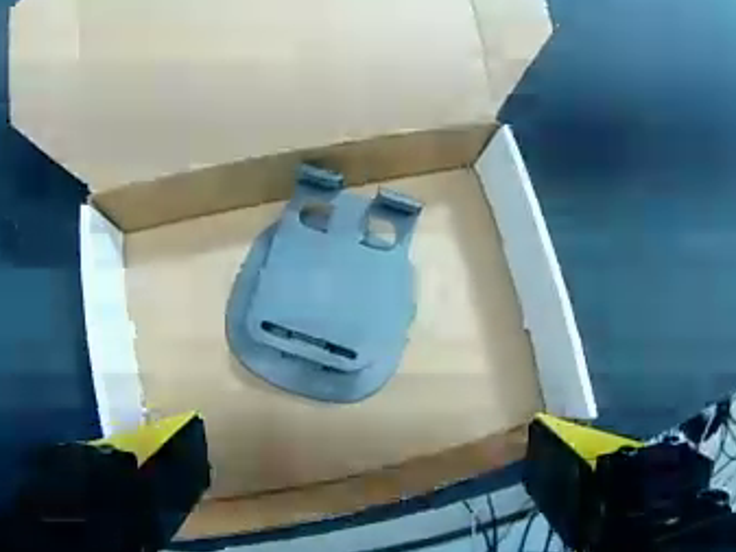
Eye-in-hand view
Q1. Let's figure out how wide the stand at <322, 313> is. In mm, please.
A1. 81

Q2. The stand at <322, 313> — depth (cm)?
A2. 19.0

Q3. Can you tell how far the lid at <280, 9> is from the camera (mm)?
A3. 188

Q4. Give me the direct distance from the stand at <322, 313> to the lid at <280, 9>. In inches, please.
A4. 5.5

